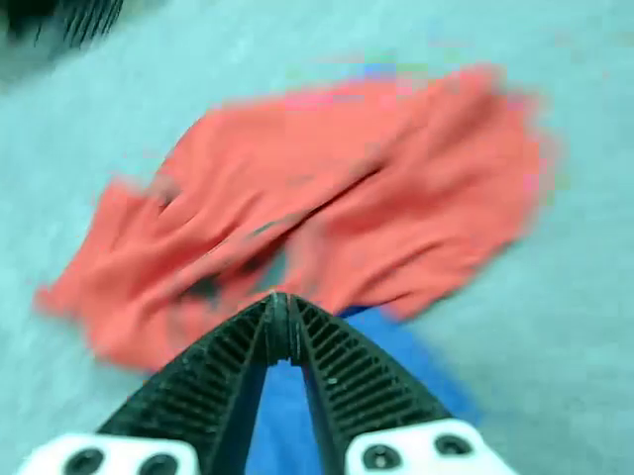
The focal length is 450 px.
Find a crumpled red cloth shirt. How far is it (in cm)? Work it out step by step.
Location: (326, 188)
Edges: (69, 263), (547, 164)
Size in the image = sqrt((547 - 69)^2 + (263 - 164)^2) = 488 px
Actual size ≈ 32.5 cm
Depth = focal length * actual size / size in the image = 450 * 32.5 / 488 = 30.0 cm
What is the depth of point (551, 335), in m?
0.278
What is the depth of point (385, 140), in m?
0.294
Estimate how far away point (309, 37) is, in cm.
34.1
